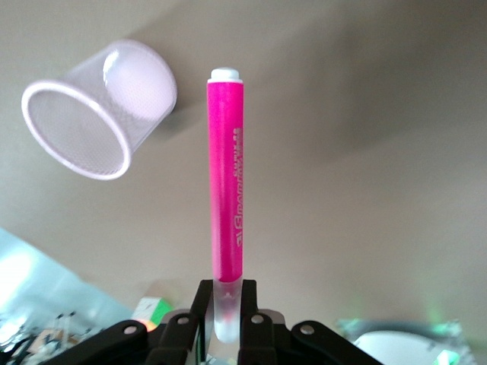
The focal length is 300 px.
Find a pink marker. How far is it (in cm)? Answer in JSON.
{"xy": [225, 87], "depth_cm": 11.2}
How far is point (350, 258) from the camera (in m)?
0.405
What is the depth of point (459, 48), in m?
0.202
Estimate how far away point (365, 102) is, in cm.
24.6
